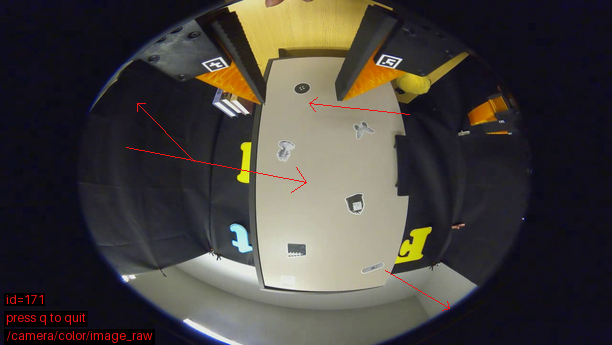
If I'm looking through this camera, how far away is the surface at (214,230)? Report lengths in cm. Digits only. 90.1
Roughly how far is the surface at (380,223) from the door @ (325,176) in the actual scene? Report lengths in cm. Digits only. 16.3
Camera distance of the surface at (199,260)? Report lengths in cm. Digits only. 95.5
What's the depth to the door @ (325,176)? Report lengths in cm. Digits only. 28.6
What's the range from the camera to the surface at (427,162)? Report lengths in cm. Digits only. 69.0
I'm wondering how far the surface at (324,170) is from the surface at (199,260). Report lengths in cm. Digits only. 161.2
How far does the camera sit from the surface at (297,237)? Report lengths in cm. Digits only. 28.5
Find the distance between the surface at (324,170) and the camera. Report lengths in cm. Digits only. 28.7
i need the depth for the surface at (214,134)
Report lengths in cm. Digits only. 89.8
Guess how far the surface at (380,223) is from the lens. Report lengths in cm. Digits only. 26.9
